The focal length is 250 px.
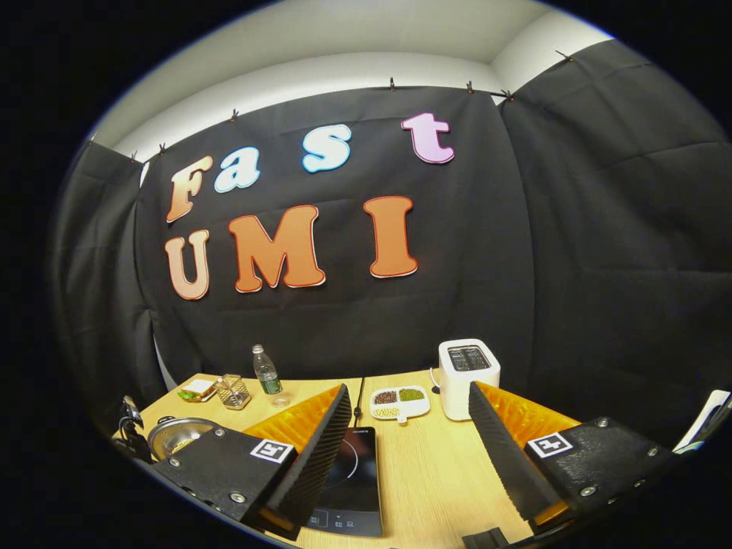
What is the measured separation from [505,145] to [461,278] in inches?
26.27

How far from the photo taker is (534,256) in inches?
29.91

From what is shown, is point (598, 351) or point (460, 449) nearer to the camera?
point (460, 449)

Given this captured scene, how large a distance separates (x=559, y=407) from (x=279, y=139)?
1.615 meters

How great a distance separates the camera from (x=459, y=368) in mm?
427

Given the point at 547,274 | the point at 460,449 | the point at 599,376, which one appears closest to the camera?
the point at 460,449

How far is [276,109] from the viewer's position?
0.826m

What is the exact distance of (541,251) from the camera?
0.724 metres

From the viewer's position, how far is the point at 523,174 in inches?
29.86

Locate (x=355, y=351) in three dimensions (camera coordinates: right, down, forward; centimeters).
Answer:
(-4.2, 29.9, 81.8)

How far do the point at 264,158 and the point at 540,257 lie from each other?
3.744 ft

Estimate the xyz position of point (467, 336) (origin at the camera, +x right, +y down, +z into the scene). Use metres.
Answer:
(0.357, 0.252, 0.796)

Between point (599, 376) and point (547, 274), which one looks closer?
point (599, 376)

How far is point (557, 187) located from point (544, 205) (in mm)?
98

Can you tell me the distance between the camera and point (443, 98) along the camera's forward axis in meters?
0.793

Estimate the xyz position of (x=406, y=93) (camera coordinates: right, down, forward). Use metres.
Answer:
(0.133, -0.915, 0.799)

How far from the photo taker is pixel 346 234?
0.810 meters

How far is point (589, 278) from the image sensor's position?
523 mm

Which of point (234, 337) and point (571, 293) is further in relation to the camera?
point (234, 337)

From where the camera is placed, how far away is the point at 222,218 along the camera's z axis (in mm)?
826

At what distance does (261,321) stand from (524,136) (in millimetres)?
1321

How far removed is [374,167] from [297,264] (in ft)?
1.528

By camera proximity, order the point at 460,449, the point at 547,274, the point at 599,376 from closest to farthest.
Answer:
the point at 460,449 → the point at 599,376 → the point at 547,274
